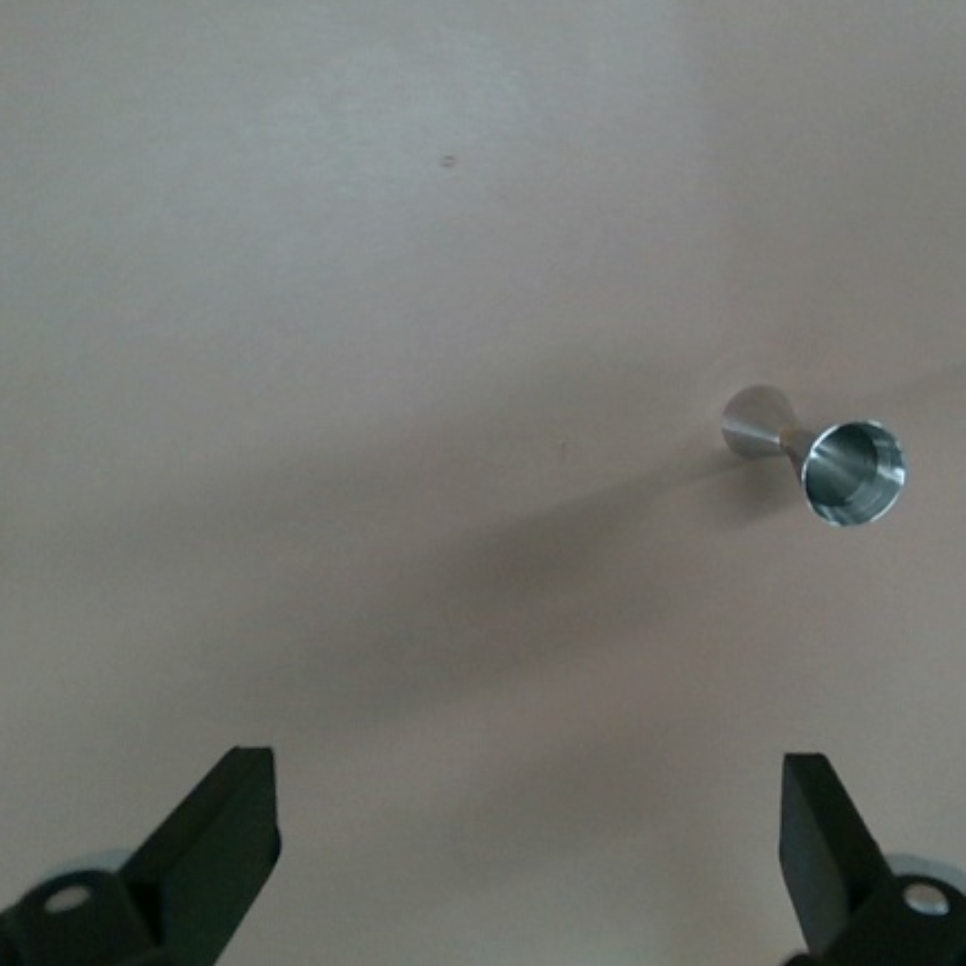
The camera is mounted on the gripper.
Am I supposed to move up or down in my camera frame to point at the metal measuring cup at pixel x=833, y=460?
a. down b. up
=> b
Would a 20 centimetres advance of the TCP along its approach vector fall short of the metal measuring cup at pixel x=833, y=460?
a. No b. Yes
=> b
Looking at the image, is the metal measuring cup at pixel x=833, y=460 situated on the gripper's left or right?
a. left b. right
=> b
